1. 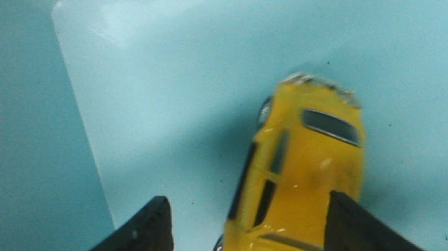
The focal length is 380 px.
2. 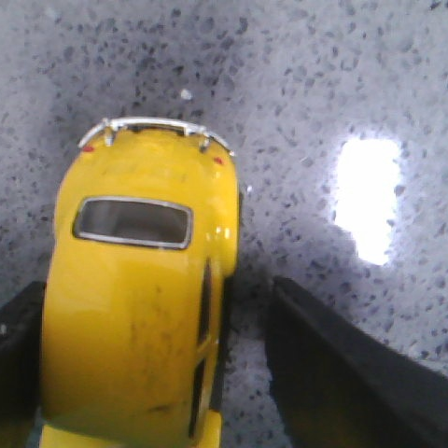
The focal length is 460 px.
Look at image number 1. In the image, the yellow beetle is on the right.
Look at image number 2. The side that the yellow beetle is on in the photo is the left.
